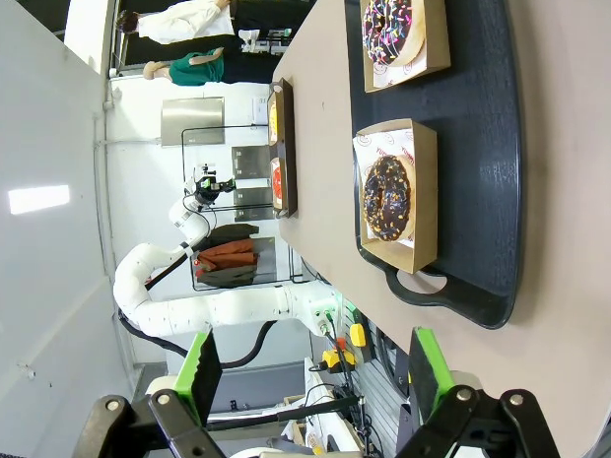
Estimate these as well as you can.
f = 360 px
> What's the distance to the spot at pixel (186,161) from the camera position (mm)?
~4339 millimetres
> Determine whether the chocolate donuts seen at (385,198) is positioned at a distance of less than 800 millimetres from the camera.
Yes
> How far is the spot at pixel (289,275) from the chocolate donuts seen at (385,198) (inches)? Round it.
~167 inches
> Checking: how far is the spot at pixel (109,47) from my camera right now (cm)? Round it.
~389 centimetres
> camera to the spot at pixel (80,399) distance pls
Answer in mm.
~2642 millimetres
